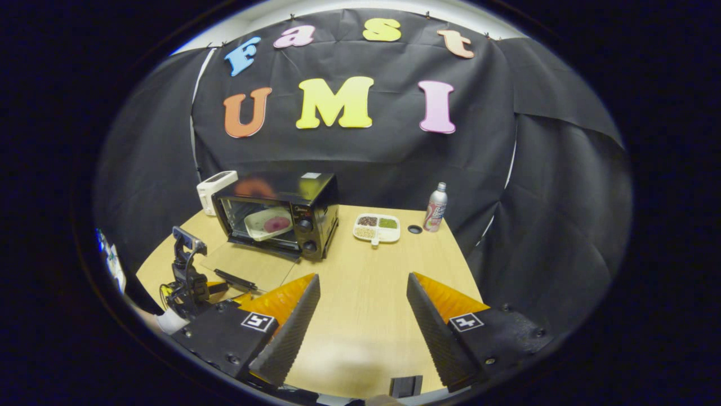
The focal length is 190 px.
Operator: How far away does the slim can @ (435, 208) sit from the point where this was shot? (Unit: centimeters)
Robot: 57.1 cm
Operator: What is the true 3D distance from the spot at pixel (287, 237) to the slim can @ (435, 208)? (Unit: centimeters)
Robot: 48.8 cm
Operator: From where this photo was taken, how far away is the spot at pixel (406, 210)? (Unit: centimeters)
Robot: 77.3 cm
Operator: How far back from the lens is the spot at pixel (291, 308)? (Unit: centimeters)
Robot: 9.1 cm
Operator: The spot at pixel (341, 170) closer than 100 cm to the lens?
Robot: yes
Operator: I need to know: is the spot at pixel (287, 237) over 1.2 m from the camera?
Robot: no
